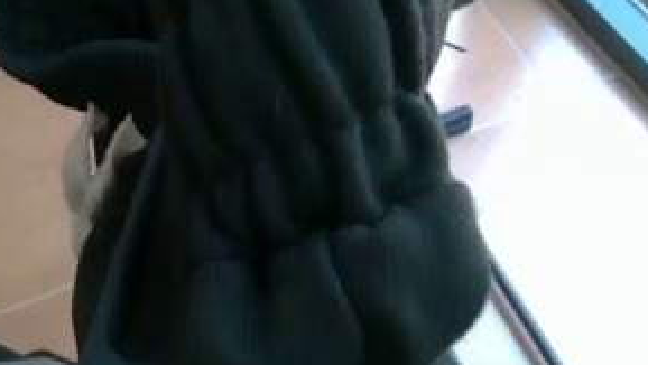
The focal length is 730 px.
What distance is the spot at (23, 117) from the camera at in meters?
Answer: 1.38 m
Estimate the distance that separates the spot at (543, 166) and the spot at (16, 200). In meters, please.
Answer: 0.95 m
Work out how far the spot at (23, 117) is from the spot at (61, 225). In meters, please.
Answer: 0.27 m
